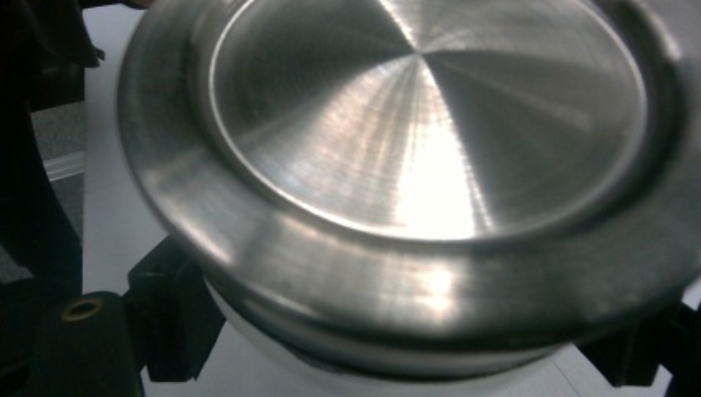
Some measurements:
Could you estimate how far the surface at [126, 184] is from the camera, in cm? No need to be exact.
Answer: approximately 23 cm
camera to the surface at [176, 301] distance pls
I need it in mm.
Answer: approximately 68 mm
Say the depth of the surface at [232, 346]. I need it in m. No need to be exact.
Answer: approximately 0.17 m
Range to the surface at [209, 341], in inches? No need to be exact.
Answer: approximately 3 in
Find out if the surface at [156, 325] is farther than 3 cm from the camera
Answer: yes
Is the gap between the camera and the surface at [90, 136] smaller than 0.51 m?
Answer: yes
